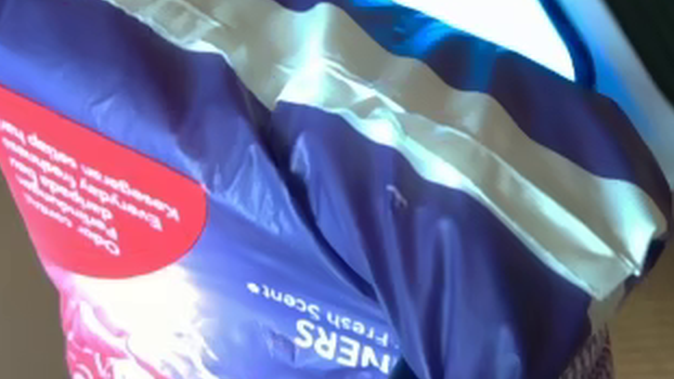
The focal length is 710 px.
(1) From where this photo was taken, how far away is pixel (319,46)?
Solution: 4.2 inches.
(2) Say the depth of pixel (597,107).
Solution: 4.1 inches.
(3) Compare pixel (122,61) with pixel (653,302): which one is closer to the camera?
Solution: Pixel (122,61).
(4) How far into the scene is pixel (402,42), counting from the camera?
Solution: 4.4 inches.
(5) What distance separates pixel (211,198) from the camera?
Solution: 4.1 inches.
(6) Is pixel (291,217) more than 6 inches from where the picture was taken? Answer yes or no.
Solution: No.
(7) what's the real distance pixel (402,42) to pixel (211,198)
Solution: 1.5 inches.
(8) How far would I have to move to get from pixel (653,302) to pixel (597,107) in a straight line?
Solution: 6.1 inches.
